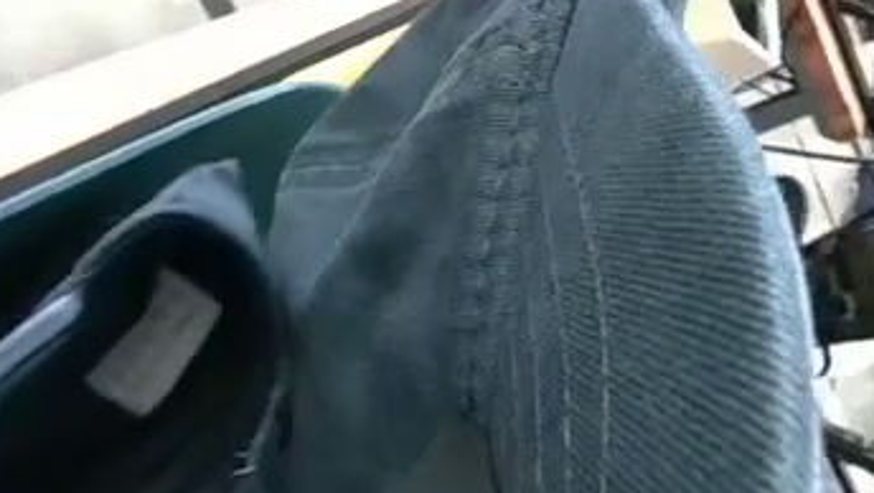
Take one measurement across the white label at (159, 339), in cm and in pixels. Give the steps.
Real size: about 2.8 cm
Edges: (115, 403), (195, 289)
Size in the image = sqrt((195 - 115)^2 + (403 - 289)^2) = 139 px
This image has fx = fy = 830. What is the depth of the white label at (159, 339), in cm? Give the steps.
Depth = focal length * real size / size in the image = 830 * 2.8 / 139 = 16.7 cm
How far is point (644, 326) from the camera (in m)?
0.075
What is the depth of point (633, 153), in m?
0.083
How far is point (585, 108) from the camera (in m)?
0.092
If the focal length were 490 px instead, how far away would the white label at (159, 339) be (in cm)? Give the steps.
Depth = focal length * real size / size in the image = 490 * 2.8 / 139 = 9.9 cm
